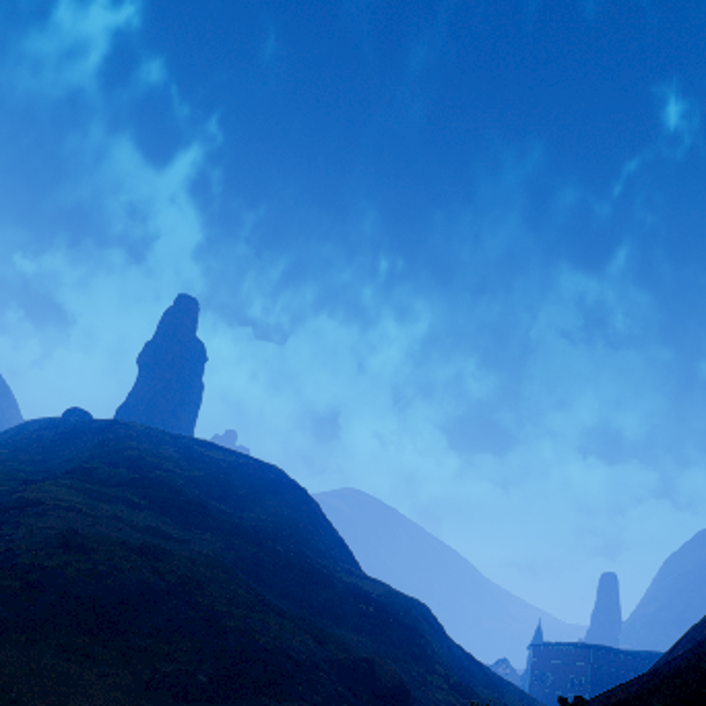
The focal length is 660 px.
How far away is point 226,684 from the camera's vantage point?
89.4 feet

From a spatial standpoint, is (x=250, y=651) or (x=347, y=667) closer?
(x=250, y=651)

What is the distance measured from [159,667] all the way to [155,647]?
6.16ft

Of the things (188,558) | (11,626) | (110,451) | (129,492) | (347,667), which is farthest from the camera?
(110,451)

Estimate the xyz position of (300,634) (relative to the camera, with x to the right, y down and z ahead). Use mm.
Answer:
(-3104, 16488, 37309)

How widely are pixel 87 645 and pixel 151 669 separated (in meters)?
2.63

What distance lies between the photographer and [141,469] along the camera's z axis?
6363 centimetres

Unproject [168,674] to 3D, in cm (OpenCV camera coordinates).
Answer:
(-728, 1264, 2505)

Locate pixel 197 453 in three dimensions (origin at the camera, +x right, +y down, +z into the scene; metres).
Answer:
(-18.46, 12.01, 77.43)

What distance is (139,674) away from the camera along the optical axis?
24.0 m

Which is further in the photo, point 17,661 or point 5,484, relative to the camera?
point 5,484

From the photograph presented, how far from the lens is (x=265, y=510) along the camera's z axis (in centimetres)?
6787

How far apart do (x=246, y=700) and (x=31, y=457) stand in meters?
51.5

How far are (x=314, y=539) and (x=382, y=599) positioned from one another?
11017 mm

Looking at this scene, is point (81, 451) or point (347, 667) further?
point (81, 451)

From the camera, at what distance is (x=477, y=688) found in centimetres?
6229

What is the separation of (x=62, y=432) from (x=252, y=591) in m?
45.7

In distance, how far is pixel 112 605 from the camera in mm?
28456

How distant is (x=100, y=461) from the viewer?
64786mm

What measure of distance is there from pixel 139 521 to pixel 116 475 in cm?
1278

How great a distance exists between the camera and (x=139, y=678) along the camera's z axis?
23.8 meters

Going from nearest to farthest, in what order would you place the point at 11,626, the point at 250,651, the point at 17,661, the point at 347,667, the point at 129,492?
the point at 17,661
the point at 11,626
the point at 250,651
the point at 347,667
the point at 129,492

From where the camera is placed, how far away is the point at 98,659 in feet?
77.9
